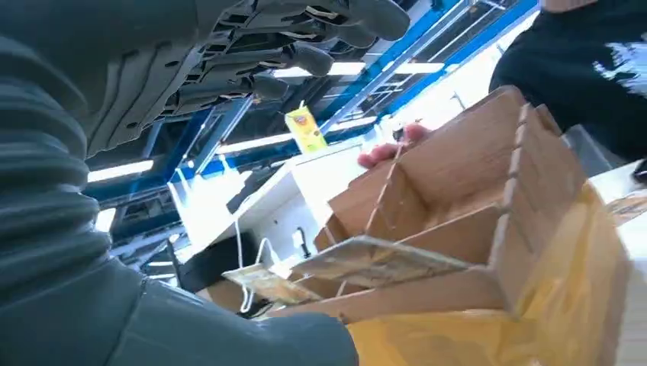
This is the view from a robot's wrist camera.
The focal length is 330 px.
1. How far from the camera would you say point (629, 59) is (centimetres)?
50.6
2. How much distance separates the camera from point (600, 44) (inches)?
21.1
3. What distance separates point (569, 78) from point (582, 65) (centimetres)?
2.5
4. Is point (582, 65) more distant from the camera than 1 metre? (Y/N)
N
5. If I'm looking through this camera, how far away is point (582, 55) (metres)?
0.550
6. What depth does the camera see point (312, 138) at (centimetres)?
72.2
